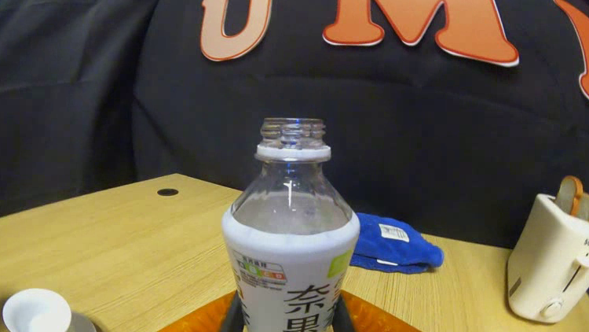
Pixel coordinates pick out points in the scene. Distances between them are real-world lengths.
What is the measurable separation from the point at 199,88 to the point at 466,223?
2.193ft

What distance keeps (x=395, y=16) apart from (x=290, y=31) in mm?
207

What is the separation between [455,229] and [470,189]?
3.44 inches

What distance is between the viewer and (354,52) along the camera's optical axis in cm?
38.7

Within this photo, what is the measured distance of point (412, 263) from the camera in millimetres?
302

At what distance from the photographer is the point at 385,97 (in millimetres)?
382

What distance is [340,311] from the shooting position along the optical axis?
10.5 centimetres

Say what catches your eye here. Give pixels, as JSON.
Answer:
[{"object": "capless water bottle", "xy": [290, 267]}, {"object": "teacup", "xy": [38, 319]}, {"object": "cream toaster", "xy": [555, 260]}]

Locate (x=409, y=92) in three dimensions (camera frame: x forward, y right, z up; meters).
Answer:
(0.360, 0.184, 0.137)

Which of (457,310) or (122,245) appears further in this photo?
(122,245)

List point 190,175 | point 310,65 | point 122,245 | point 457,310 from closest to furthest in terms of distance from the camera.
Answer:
point 457,310 → point 122,245 → point 310,65 → point 190,175

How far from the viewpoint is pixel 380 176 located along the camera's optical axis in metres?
0.420

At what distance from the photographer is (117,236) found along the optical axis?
317mm

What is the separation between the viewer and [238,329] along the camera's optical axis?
9.8cm

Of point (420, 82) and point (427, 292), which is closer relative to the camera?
point (427, 292)

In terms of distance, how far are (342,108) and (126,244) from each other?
1.417 feet

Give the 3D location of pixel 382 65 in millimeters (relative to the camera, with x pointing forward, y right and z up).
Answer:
(370, 145, 190)

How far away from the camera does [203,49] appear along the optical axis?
1.793 feet
